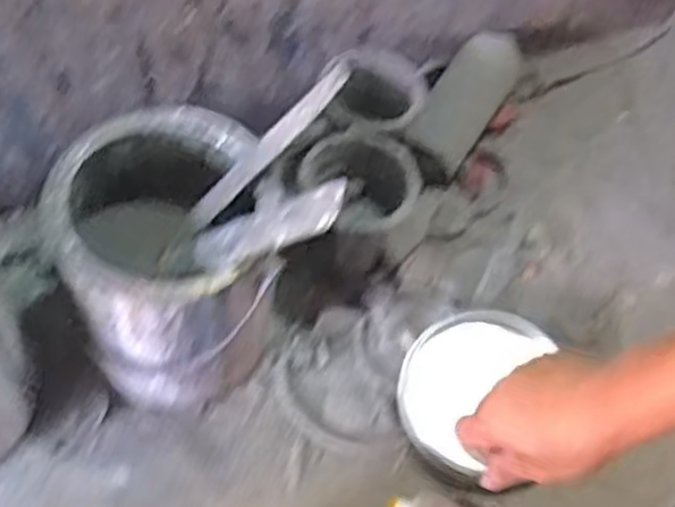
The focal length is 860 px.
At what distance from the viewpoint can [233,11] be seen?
0.732m

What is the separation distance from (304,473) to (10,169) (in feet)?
1.243

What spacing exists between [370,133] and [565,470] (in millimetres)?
341

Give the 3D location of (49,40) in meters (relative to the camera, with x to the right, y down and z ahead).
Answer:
(-0.227, -0.168, 0.677)

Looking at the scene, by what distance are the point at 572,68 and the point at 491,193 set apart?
0.713 ft

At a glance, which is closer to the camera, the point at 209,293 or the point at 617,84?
the point at 209,293

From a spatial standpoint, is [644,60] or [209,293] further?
[644,60]

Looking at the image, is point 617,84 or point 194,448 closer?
point 194,448

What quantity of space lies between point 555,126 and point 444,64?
0.504 feet

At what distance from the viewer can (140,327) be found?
61.3 cm

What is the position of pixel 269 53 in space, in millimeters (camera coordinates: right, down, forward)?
(-63, -183, 791)

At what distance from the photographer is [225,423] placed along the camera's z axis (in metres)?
0.734

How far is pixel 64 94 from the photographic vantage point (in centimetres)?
72.5

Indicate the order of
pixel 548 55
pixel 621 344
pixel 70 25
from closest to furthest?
pixel 70 25, pixel 621 344, pixel 548 55

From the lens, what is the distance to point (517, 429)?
533 mm

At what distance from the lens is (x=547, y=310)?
83.3cm

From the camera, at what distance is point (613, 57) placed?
1.006 metres

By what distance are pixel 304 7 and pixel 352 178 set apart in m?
0.156

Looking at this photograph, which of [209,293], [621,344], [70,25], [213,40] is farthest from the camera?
[621,344]

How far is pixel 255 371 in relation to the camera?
756 millimetres

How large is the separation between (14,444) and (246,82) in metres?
0.382

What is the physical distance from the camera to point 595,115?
0.985 meters

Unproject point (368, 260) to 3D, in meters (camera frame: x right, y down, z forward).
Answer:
(0.029, 0.007, 0.814)
